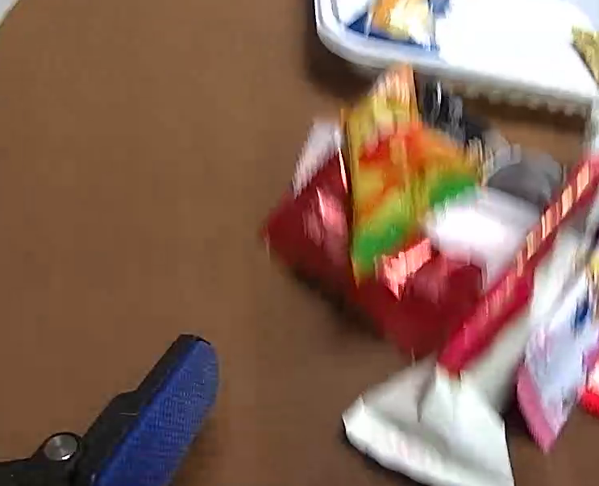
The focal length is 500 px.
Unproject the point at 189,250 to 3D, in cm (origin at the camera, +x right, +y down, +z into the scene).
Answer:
(-3.8, 0.3, 17.2)

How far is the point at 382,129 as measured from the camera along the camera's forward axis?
6.36 inches

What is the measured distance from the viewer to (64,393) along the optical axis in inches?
5.34

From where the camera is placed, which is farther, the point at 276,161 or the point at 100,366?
the point at 276,161

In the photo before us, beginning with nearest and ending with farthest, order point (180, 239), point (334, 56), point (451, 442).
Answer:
point (451, 442), point (180, 239), point (334, 56)

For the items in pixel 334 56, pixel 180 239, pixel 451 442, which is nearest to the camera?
pixel 451 442

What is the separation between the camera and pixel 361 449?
14.3cm

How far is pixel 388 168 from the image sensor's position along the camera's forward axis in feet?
0.51

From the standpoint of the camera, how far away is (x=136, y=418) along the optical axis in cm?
8.3

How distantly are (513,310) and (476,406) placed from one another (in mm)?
33

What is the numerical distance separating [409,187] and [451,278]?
0.03m

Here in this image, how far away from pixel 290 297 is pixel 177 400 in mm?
76

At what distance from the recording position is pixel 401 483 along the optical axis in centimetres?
13.9

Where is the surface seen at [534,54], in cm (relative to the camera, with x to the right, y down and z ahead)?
(15.7, -13.0, 29.7)

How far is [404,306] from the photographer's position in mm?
153

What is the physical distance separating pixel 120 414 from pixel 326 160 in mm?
114

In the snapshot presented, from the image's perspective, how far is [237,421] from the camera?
0.14 metres

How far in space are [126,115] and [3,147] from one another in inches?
2.22

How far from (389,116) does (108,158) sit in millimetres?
109

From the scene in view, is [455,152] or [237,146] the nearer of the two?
[455,152]

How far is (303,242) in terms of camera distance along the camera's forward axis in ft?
0.57

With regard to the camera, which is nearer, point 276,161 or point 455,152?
point 455,152

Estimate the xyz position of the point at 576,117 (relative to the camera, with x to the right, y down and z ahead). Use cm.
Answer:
(16.6, -7.6, 26.3)
